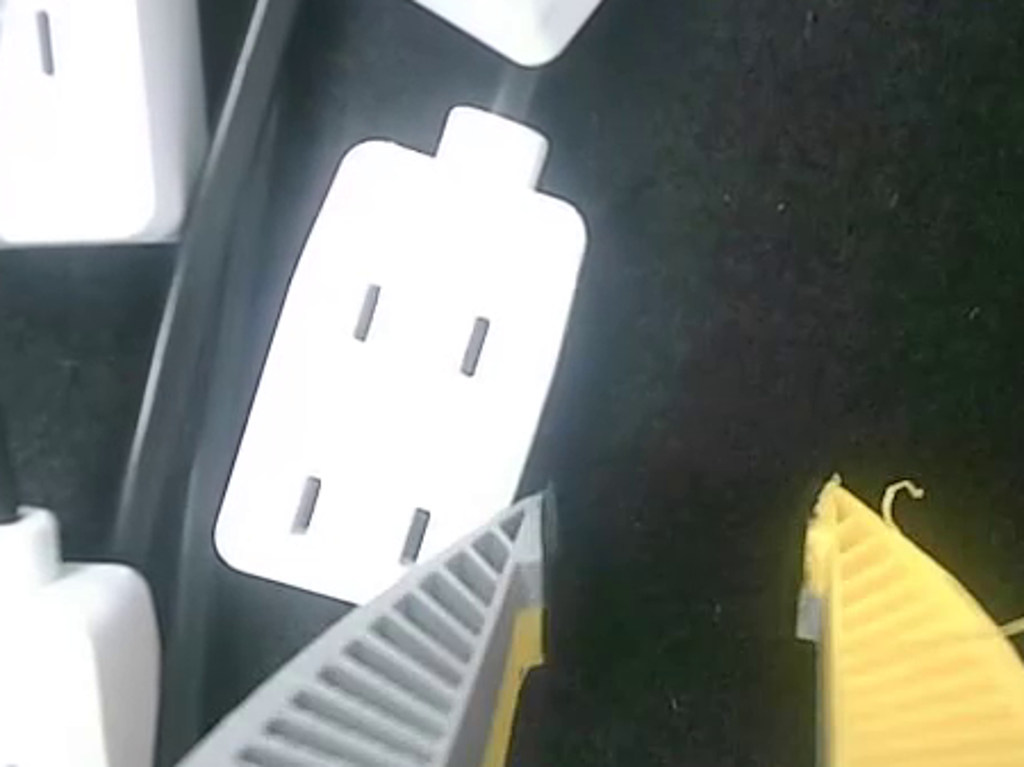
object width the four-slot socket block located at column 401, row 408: 28 mm.
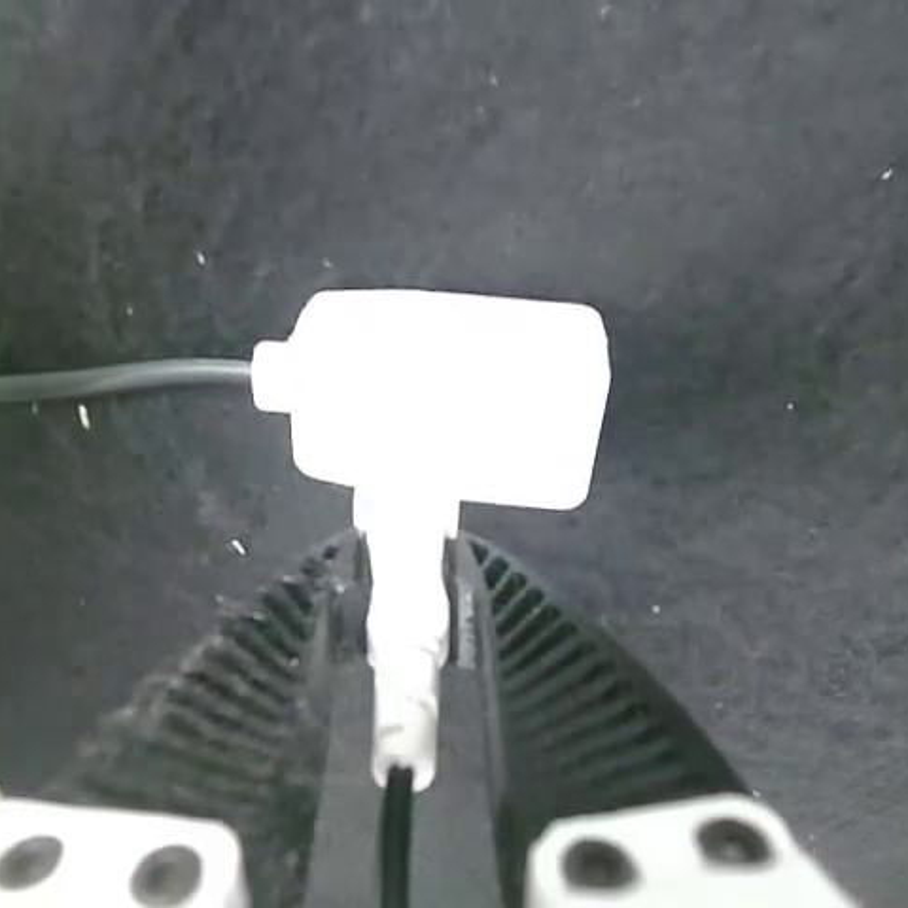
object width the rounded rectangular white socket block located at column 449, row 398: 30 mm.
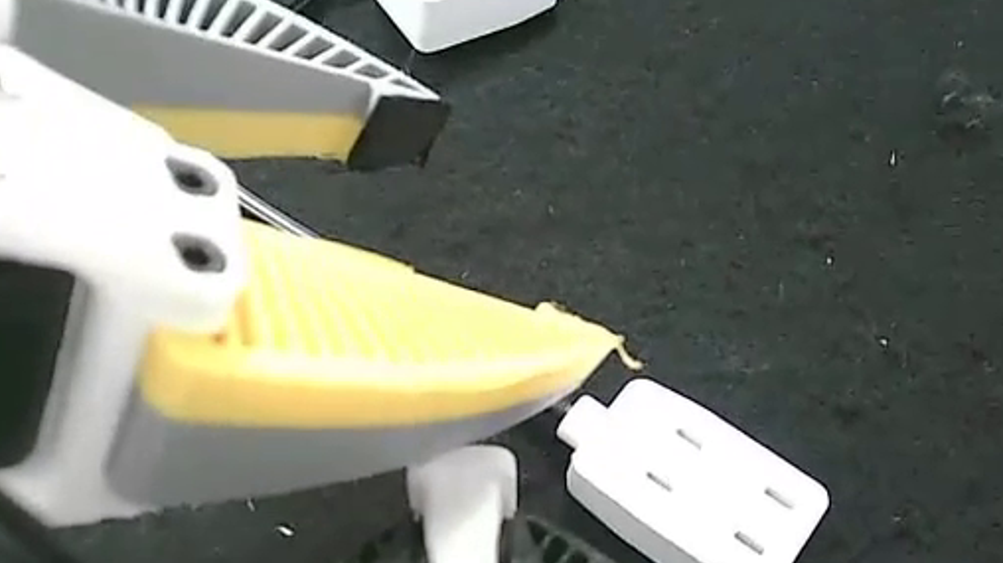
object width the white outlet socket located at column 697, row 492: 33 mm.
